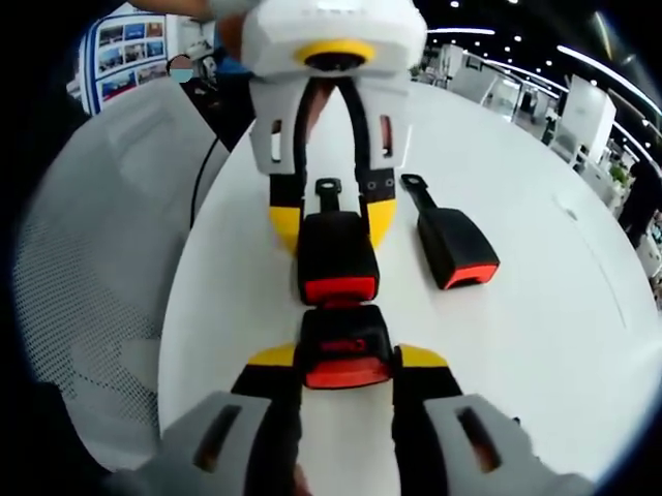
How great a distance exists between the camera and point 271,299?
0.489ft

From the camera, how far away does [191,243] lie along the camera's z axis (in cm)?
18.2

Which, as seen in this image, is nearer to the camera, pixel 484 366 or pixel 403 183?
pixel 484 366

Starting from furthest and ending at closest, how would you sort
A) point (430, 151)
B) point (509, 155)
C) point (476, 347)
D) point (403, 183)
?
point (509, 155) → point (430, 151) → point (403, 183) → point (476, 347)

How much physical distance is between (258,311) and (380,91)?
16.2 cm

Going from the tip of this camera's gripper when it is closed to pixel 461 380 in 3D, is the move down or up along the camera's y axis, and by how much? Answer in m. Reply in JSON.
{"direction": "down", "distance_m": 0.024}

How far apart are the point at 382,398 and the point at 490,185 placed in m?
0.310

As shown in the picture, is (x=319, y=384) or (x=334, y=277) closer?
(x=319, y=384)

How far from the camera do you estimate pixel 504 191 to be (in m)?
0.248

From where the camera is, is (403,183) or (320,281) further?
(403,183)

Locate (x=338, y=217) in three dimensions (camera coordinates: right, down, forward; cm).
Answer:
(0.0, -2.6, 16.6)

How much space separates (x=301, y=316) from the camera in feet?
0.464

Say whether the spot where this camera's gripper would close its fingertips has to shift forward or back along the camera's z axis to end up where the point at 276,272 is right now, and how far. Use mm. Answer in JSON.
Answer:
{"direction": "forward", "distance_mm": 38}

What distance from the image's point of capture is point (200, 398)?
98 millimetres

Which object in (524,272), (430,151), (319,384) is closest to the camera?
(319,384)

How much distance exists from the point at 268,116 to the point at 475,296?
0.194m

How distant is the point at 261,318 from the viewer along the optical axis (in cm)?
13.9

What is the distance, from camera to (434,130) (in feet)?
1.260

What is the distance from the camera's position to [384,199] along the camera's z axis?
0.143 metres

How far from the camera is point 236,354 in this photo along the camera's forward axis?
12.2 centimetres

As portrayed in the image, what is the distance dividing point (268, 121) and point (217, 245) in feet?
0.407

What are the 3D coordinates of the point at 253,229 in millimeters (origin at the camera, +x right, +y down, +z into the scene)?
(-79, -20, 193)

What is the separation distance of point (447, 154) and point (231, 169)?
0.339 meters

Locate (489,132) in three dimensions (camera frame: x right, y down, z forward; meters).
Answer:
(0.448, -0.351, 0.461)

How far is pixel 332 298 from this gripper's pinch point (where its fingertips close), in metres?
0.034

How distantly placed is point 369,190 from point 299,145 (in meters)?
0.054

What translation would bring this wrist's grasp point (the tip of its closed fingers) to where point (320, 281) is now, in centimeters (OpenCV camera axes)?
(-1.5, -4.4, 0.0)
